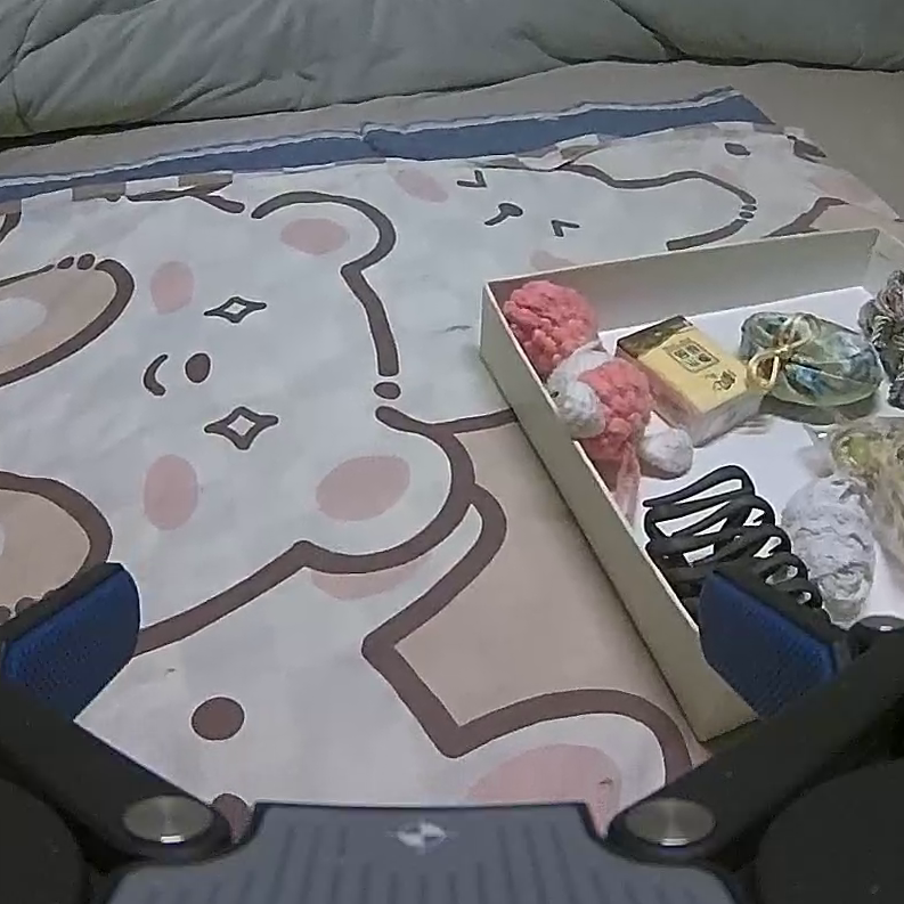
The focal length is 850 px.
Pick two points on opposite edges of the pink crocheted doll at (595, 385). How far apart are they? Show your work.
Actual size ~ 12.3 cm
Edge pixels: (524, 282), (658, 476)
Size in pixels = sqrt((658 - 524)**2 + (476 - 282)**2) = 236 px
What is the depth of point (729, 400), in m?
0.434
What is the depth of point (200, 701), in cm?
31.5
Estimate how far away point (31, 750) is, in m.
0.068
